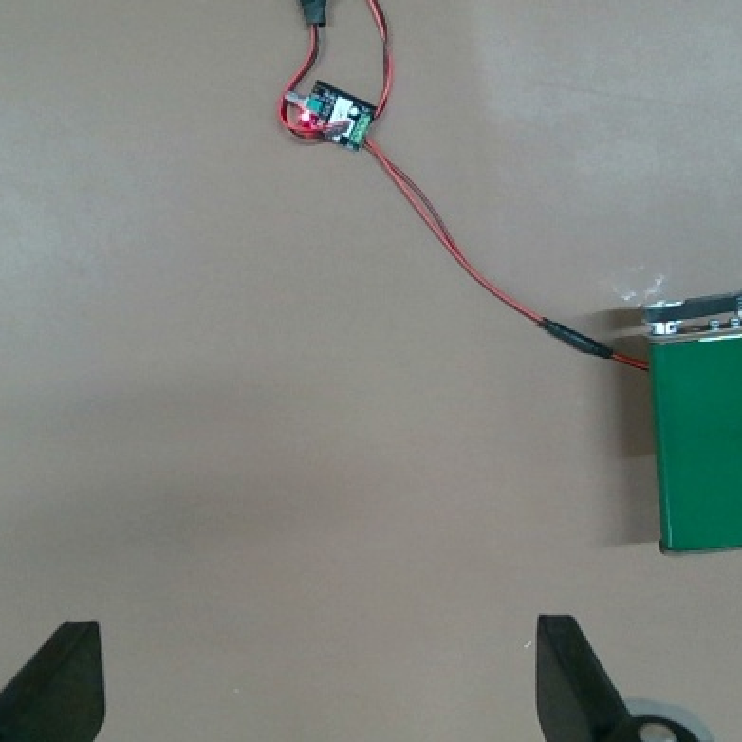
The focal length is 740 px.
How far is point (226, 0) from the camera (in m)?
0.54
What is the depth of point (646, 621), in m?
0.60
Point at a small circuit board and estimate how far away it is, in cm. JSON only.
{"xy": [336, 111], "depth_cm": 53.7}
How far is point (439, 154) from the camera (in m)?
0.55
